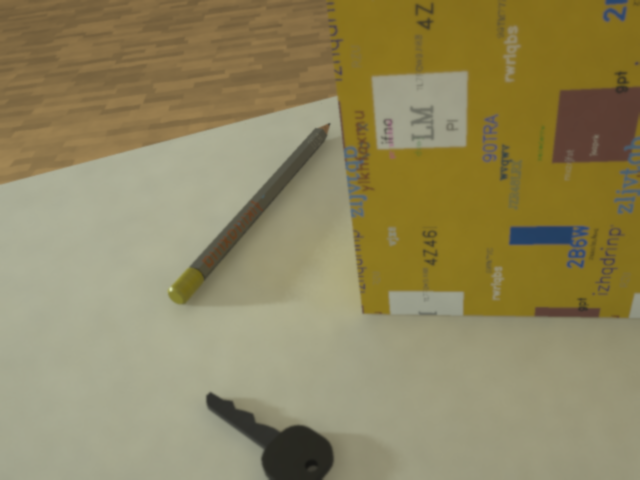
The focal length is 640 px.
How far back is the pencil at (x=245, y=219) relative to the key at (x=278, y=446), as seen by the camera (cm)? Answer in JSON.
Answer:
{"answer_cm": 9.1}
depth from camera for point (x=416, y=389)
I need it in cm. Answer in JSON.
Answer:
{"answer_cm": 21.2}
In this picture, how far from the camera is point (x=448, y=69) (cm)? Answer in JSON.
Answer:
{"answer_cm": 17.8}
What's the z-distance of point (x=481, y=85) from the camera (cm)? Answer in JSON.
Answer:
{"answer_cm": 17.9}
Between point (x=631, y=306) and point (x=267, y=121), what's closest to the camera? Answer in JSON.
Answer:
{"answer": "point (x=631, y=306)"}
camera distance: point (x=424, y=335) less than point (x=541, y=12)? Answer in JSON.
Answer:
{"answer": false}
